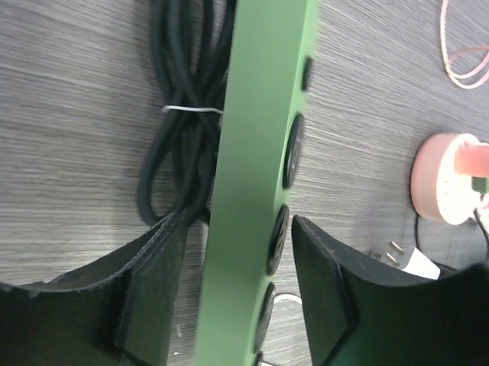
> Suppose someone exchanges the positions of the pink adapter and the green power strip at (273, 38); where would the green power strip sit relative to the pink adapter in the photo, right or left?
right
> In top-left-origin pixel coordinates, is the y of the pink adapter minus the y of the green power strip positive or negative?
positive
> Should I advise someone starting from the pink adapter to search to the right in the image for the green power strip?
no
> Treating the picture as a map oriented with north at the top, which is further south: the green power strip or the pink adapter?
the pink adapter
